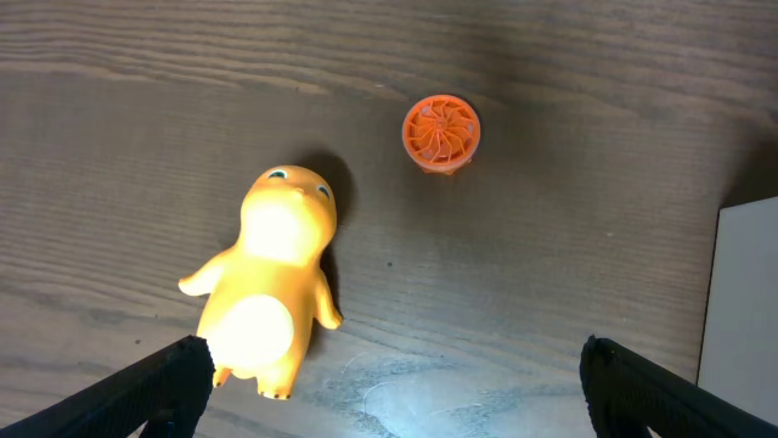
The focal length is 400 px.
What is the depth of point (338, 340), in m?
0.277
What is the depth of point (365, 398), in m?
0.269
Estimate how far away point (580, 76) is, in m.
0.277
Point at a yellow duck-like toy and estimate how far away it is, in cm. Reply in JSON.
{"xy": [263, 280], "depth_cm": 22.8}
